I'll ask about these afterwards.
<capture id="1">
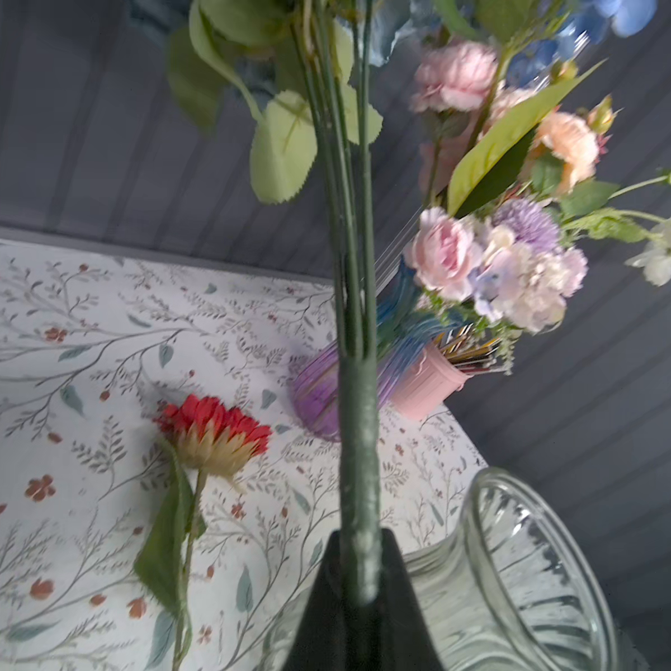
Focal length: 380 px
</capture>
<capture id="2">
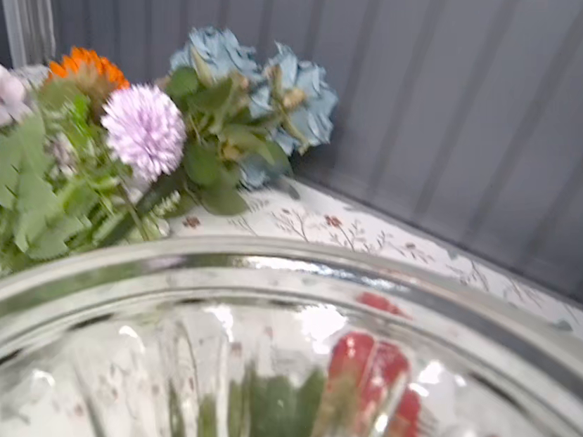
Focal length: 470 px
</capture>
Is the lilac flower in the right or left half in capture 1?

right

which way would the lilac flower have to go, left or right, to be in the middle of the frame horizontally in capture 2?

right

